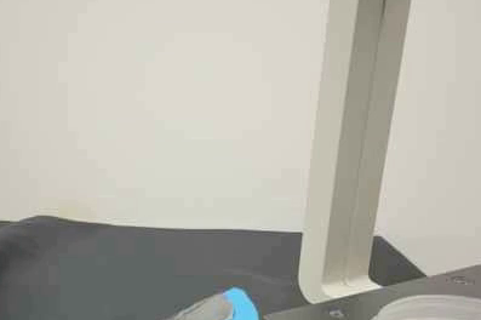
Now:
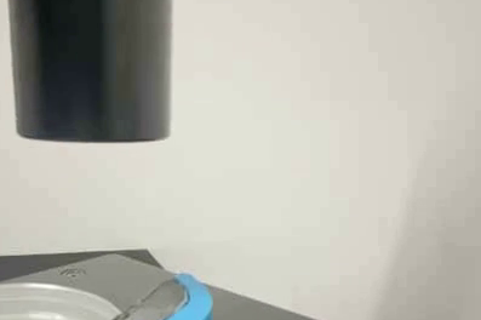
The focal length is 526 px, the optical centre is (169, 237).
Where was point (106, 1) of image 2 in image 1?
out of view
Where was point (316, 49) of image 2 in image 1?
out of view
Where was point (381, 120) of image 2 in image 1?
out of view
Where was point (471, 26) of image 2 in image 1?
out of view
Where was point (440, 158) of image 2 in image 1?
out of view
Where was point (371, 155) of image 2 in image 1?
out of view
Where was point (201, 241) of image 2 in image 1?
hidden
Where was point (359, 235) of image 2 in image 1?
out of view
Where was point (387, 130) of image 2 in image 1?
out of view
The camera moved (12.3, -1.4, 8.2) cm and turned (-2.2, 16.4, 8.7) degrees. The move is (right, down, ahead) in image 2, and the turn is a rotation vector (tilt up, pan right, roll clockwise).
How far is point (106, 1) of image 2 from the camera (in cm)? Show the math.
Same point in image 1: out of view, so can't triangulate
Estimated depth ≈ 13.1 cm
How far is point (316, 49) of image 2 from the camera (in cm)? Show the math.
Same point in image 1: out of view, so can't triangulate
Estimated depth ≈ 66.4 cm
